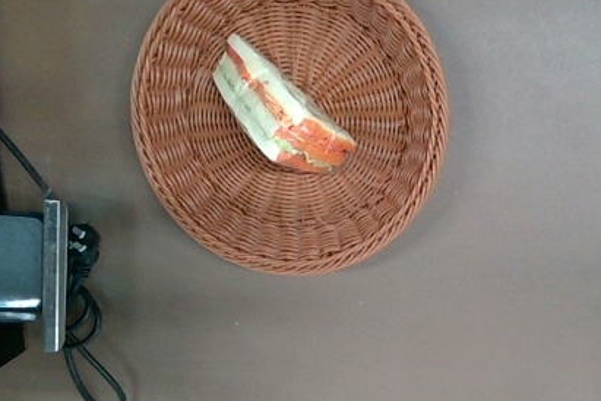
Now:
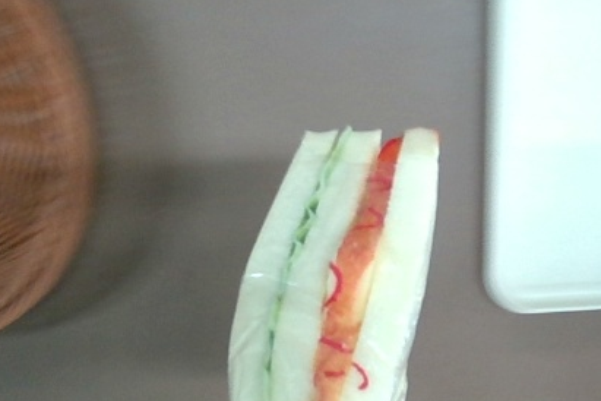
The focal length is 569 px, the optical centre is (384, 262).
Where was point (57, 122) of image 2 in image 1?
[433, 128]
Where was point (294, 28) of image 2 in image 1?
[565, 79]
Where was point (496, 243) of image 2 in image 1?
out of view
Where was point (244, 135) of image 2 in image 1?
[521, 145]
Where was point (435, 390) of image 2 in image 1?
out of view
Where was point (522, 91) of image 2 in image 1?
out of view
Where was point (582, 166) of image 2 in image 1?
out of view
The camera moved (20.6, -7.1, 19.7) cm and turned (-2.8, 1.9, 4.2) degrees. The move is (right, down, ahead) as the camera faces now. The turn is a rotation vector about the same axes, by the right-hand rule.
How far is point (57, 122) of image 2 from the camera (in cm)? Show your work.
Same point in image 1: (433, 128)
Lens distortion: small
Without the rotation = (433, 128) rotated by (2.8, -1.9, -4.2) degrees = (403, 96)
Parallax in x = 403 - 57 = 346 px
Pixels from centre = 403 - 384 = 19 px
Depth = (focal length * move right - pixels from centre * move ahead) / parallax = (569 * 20.6 - 19 * 19.7) / 346 = (11721.4 - 374.3) / 346 = 11347.1 / 346 = 32.8 cm
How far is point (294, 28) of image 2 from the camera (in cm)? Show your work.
Same point in image 1: (565, 79)
Lens distortion: small
Without the rotation = (565, 79) rotated by (2.8, -1.9, -4.2) degrees = (532, 37)
Parallax in x = 532 - 294 = 238 px
Pixels from centre = 532 - 384 = 148 px
Depth = (focal length * move right - pixels from centre * move ahead) / parallax = (569 * 20.6 - 148 * 19.7) / 238 = (11721.4 - 2915.6) / 238 = 8805.8 / 238 = 37.0 cm
